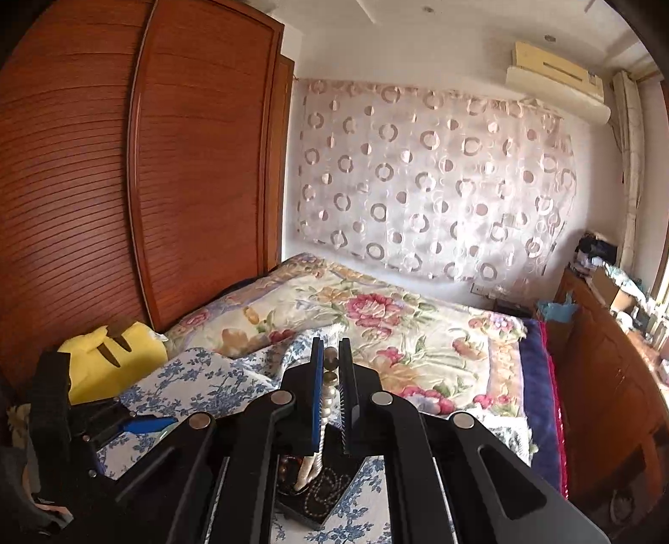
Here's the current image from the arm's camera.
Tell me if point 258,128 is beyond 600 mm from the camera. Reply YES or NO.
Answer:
YES
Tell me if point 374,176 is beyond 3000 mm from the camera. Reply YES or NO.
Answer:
NO
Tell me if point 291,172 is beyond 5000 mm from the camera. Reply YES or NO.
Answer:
NO
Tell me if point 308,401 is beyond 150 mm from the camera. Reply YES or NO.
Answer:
NO
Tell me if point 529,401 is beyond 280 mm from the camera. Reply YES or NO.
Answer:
YES
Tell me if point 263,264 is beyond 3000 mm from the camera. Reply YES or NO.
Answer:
NO
